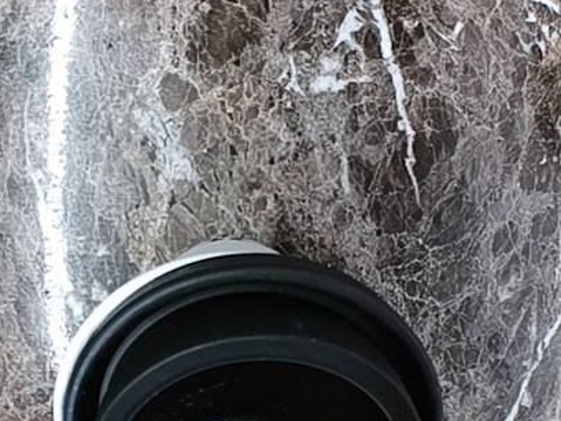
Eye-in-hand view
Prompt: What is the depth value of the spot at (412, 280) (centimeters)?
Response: 22.0 centimeters

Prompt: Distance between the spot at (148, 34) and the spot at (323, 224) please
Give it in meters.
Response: 0.114 meters

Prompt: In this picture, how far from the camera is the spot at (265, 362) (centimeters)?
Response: 8.0 centimeters

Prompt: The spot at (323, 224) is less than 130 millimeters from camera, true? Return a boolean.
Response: False

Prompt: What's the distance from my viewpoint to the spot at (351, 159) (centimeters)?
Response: 20.9 centimeters

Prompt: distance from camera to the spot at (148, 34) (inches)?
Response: 7.5 inches

